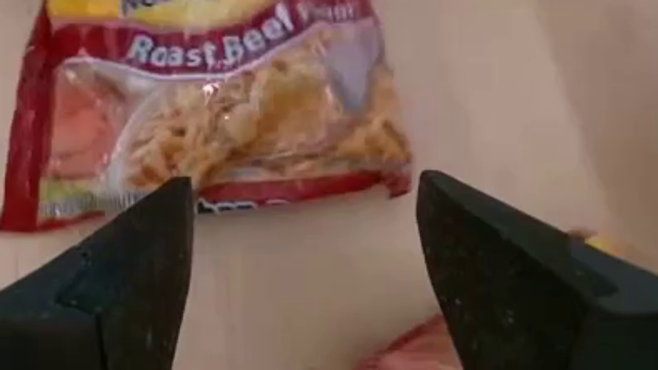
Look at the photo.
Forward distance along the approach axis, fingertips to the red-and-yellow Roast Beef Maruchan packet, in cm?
10.0
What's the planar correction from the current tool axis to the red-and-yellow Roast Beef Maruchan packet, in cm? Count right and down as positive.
(-2.6, -0.3)
